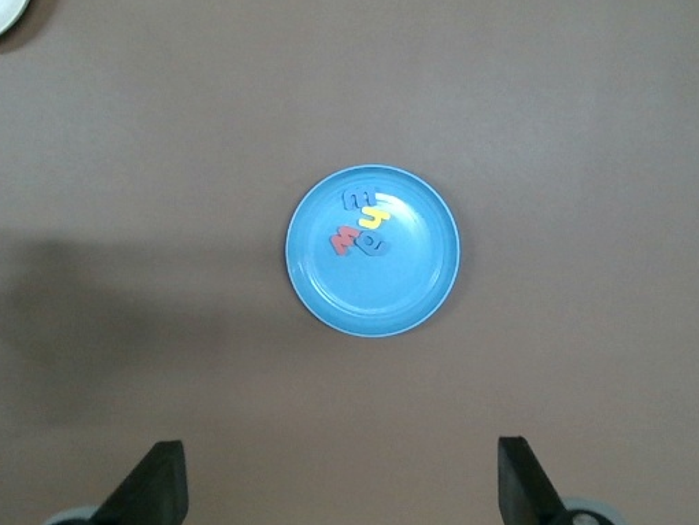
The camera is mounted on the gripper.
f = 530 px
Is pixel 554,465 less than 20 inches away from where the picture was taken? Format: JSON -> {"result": false}
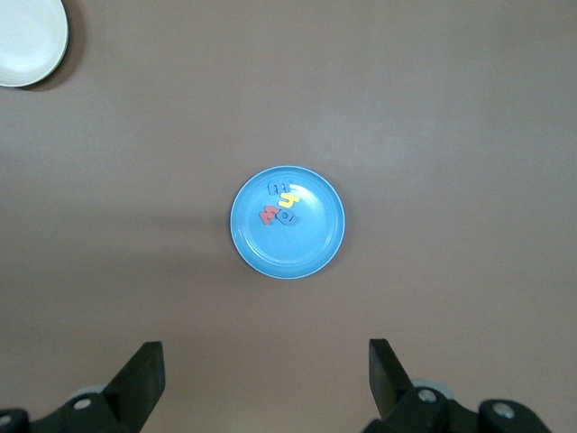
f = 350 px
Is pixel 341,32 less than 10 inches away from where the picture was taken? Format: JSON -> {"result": false}
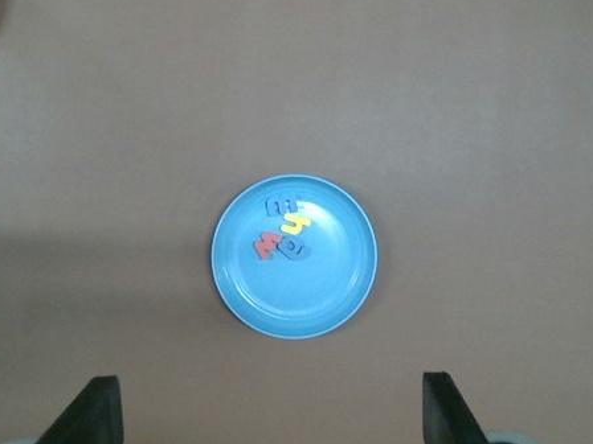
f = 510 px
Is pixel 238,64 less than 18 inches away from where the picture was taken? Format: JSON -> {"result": false}
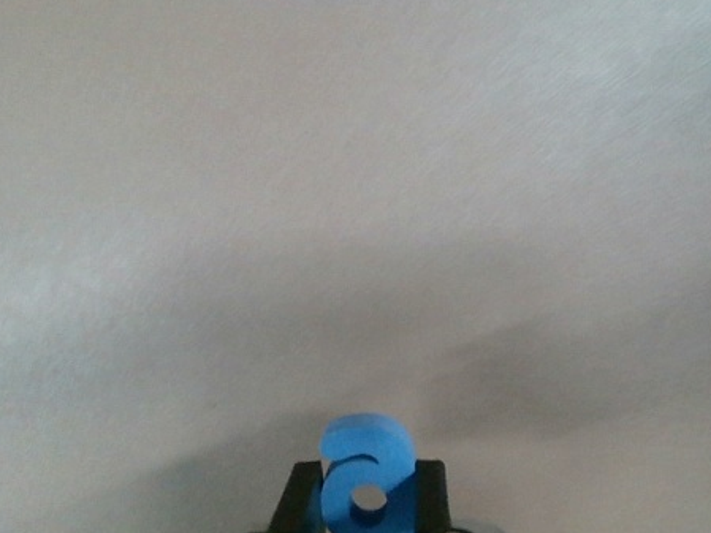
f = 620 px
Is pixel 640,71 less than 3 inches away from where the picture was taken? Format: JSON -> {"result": false}
